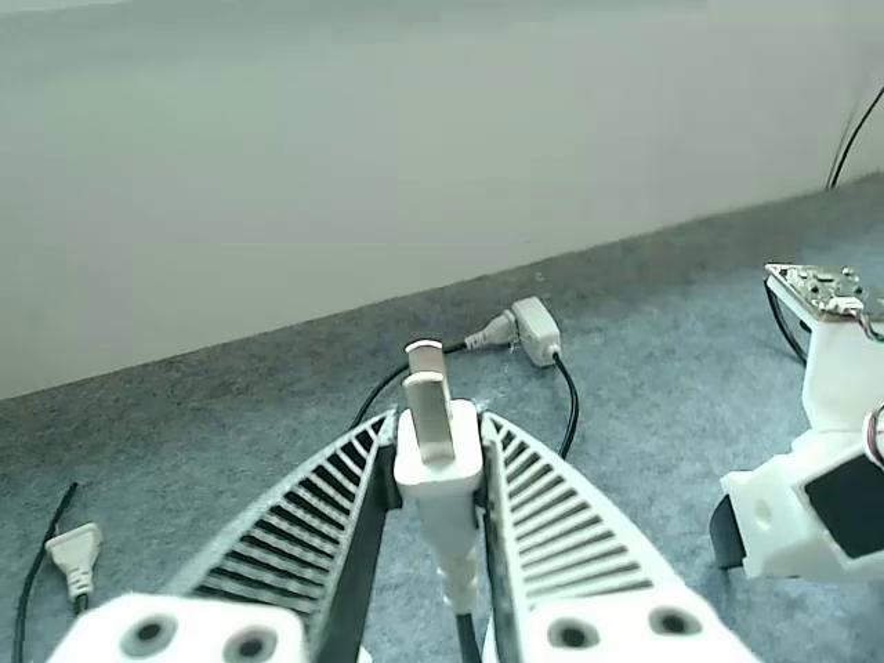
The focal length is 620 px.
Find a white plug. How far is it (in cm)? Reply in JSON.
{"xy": [539, 330], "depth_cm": 42.1}
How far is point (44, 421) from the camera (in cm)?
41.5
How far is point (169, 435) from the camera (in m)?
0.396
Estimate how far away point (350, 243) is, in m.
0.489
